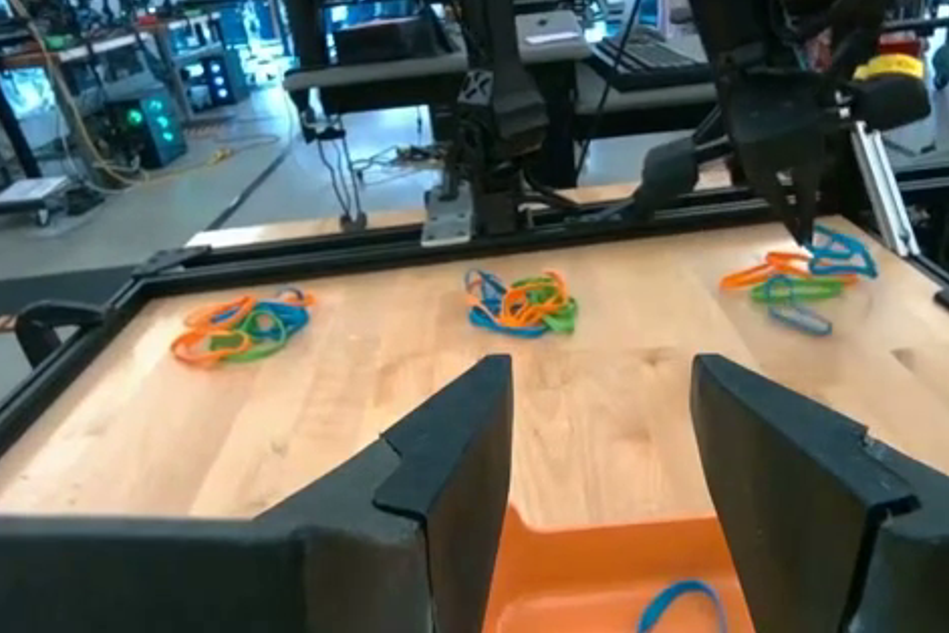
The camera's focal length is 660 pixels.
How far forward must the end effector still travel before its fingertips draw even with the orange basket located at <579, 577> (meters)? 0.144 m.
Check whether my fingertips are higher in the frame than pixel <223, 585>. Yes.
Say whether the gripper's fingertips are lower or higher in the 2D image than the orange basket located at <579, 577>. Higher.
